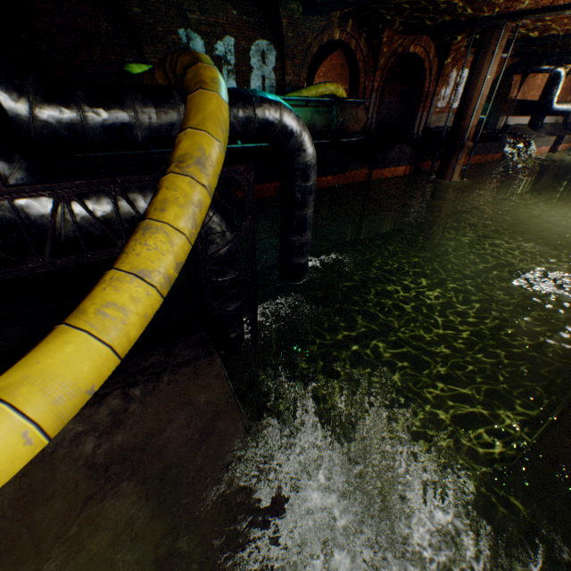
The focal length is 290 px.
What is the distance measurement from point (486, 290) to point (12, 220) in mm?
16394

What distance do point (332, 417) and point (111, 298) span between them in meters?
7.50

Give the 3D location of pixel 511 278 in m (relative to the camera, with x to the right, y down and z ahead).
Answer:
(11.55, -0.34, 14.59)

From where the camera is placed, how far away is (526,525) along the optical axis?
5.29 m

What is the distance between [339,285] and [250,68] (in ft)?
30.0

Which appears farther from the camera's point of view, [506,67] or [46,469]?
[506,67]

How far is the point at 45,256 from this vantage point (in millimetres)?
2391

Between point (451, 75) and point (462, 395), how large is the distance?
1778 centimetres

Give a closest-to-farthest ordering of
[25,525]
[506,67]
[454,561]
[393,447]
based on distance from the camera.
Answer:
[25,525] → [393,447] → [454,561] → [506,67]

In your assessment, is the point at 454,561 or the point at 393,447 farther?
the point at 454,561

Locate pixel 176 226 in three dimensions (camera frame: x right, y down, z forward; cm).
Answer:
(-81, -44, 212)

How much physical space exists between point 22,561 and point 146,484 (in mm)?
619

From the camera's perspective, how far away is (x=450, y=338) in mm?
10711

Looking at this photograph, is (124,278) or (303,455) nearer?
(124,278)

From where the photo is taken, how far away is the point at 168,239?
2064mm

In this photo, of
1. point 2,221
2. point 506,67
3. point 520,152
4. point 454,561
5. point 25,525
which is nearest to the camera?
point 25,525

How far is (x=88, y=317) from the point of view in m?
1.66

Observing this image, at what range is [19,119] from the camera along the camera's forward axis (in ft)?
8.84

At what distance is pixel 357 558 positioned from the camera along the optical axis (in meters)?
5.31

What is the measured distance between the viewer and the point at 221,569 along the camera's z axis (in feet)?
5.09

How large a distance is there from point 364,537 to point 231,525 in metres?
5.55

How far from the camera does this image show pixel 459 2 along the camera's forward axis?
9016mm

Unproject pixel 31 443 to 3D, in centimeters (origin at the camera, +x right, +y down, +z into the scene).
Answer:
(-118, 74, 133)
